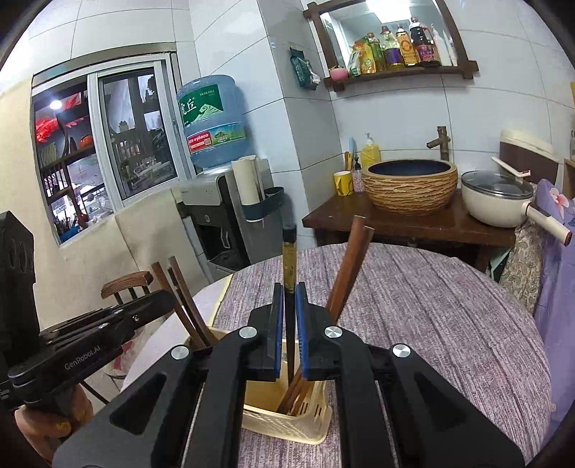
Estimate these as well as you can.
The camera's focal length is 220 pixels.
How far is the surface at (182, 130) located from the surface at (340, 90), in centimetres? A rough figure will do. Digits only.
82
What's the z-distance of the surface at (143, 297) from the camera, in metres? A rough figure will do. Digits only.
0.13
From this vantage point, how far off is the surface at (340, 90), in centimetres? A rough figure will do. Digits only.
93
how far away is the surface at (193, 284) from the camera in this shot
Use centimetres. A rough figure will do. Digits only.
104
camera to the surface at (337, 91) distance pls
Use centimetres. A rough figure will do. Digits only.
95
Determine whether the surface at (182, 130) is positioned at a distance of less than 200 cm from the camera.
yes
